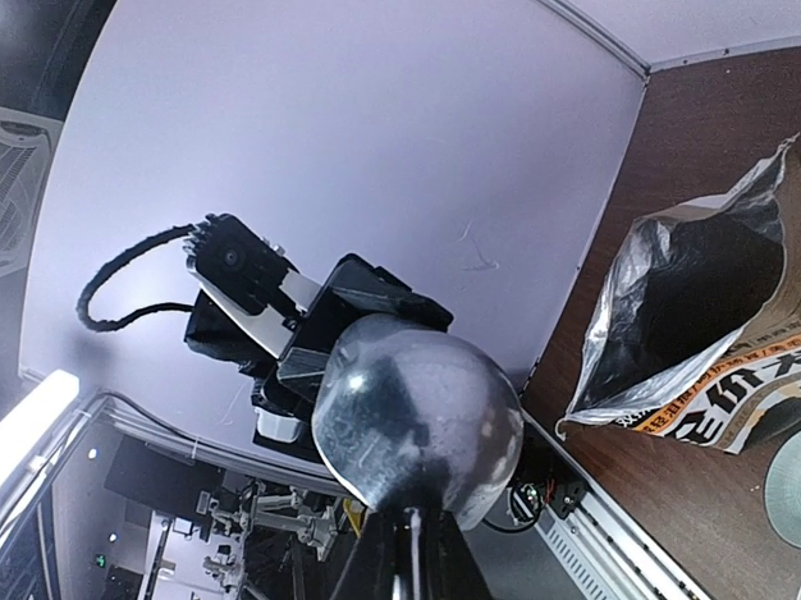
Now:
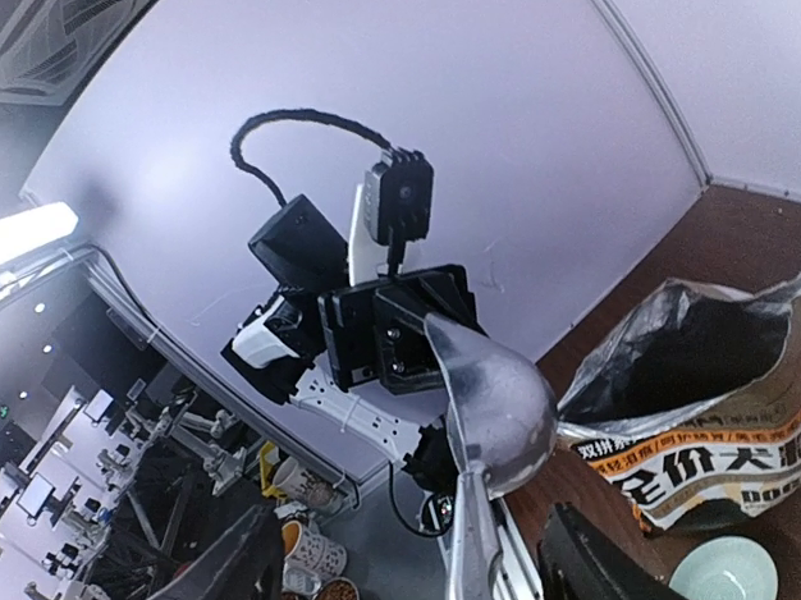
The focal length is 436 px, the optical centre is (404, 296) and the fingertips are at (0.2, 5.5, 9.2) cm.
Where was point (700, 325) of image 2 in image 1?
[690, 246]
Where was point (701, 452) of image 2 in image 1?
[742, 373]
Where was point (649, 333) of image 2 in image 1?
[639, 279]
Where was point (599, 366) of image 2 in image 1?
[602, 337]
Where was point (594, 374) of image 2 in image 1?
[600, 347]
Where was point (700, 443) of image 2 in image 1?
[737, 366]
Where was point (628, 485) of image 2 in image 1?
[681, 433]
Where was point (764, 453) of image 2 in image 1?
out of view
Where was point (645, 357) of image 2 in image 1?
[647, 302]
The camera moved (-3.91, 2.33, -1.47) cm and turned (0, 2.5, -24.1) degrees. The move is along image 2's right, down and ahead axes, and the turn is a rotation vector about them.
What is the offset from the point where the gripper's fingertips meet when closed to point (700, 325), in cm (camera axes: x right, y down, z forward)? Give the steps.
In image 1: (690, 246)
Lens distortion: too large to triangulate
Estimated depth: about 24.6 cm
Right of the camera: about 20.0 cm
Down from the camera: about 2.0 cm
From the fingertips = (right, down, depth) - fingertips = (20.0, 2.0, 24.6) - (0.2, 5.5, 9.2) = (19.8, -3.5, 15.4) cm
Between the fingers? no
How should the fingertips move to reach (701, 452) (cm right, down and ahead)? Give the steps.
In image 1: (742, 373)
Lens distortion: too large to triangulate
Estimated depth: about 24.4 cm
Right of the camera: about 21.0 cm
Down from the camera: about 11.1 cm
From the fingertips = (right, down, depth) - fingertips = (21.0, 11.1, 24.4) - (0.2, 5.5, 9.2) = (20.8, 5.6, 15.2) cm
Between the fingers? no
